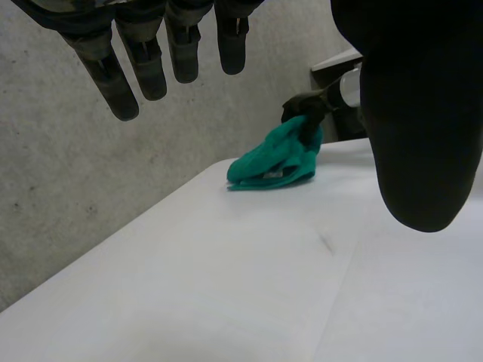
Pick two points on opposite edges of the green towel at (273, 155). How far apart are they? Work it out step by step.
Physical span ≈ 11.5 cm
Edge pixels: (268, 134), (282, 185)
Span in pixels = √((282 − 268)² + (185 − 134)²) = 53 px
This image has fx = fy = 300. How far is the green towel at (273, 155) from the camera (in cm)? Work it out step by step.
Distance from the camera = focal length × physical span ÷ span in pixels = 300 × 11.5 ÷ 53 = 65.1 cm
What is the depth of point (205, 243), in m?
0.485
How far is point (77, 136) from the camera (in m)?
0.633
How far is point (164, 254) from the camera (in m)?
0.499
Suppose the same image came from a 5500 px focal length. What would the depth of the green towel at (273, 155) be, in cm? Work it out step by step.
Distance from the camera = focal length × physical span ÷ span in pixels = 5500 × 11.5 ÷ 53 = 1193.4 cm
